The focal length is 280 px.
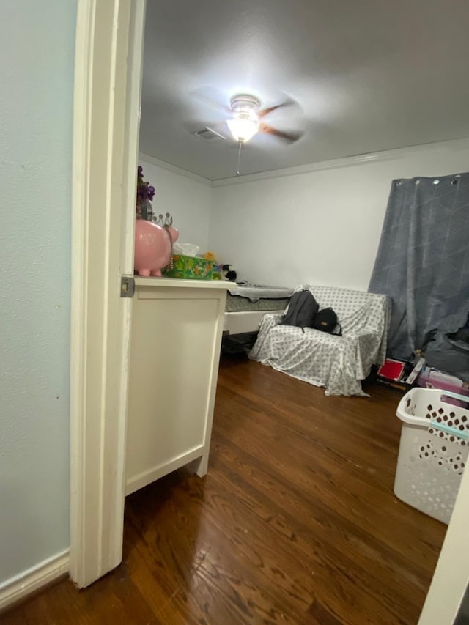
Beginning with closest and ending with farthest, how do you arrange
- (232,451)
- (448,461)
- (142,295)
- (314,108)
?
1. (142,295)
2. (448,461)
3. (232,451)
4. (314,108)

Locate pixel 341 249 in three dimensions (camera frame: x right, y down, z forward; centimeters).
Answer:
(126, -75, 329)

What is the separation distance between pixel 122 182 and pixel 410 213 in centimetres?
293

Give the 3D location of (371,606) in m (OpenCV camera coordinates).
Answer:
(0.43, 0.92, 0.87)

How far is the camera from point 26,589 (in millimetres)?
792

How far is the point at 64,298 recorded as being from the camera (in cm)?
72

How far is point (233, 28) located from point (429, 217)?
7.36ft

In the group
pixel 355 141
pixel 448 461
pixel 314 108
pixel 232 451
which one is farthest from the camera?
pixel 355 141

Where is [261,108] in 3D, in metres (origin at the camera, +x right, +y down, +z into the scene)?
(0.22, -1.71, 2.32)

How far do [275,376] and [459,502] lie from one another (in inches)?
89.5

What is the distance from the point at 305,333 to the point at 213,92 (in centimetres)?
222

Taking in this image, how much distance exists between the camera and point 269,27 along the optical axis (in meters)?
1.54

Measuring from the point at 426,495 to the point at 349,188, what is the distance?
3.01 metres

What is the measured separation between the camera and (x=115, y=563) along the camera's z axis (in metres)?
0.88

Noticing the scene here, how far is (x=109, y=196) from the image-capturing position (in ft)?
2.15

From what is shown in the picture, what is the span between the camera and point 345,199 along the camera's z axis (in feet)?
10.6

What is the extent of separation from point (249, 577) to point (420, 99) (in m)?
2.96

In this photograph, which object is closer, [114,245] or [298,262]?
[114,245]

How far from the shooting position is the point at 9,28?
0.56 m

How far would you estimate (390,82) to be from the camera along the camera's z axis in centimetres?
188

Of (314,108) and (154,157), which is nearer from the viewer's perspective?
(314,108)

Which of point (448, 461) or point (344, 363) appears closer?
point (448, 461)

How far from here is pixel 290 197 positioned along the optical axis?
3.70 m
